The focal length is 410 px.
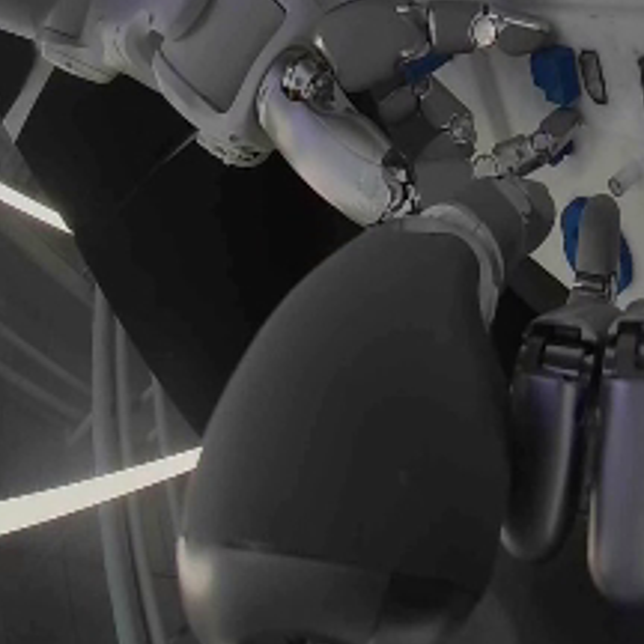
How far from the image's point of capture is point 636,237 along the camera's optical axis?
0.174m

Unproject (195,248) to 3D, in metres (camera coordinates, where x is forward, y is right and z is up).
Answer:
(1.315, -0.411, 0.175)

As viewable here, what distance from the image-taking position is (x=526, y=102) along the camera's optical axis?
0.221m

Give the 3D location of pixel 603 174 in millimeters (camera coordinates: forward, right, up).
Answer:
(181, 153, 66)

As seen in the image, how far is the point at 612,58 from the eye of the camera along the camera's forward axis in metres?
0.122

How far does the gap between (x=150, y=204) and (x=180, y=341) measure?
38.4cm

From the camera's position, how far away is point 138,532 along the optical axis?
2.234m

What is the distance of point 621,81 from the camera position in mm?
124

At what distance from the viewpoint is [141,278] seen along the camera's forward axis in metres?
1.364

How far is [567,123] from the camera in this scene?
167 millimetres

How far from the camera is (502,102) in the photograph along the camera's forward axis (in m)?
0.253

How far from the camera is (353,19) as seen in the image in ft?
0.616

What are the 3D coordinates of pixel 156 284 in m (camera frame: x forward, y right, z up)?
(1.366, -0.560, 0.086)

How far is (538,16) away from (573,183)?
101 mm
